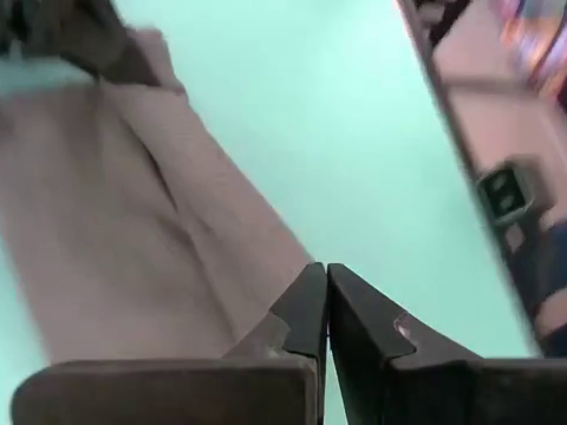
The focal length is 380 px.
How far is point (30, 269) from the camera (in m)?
0.218
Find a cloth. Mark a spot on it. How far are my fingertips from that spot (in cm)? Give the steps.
Where the fingertips would meet: pixel (326, 282), depth ≈ 11.0 cm
Cloth: pixel (160, 257), depth ≈ 24.3 cm
Forward = object depth - fingertip depth = 24.3 - 11.0 = 13.3 cm
Right of the fingertips ≈ -9.3 cm
Down from the fingertips ≈ 0.8 cm
Distance = √(forward² + right² + down²) = √(13.3² + (-9.3)² + 0.8²) = 16.2 cm
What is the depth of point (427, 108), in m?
0.372
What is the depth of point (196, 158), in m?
0.251
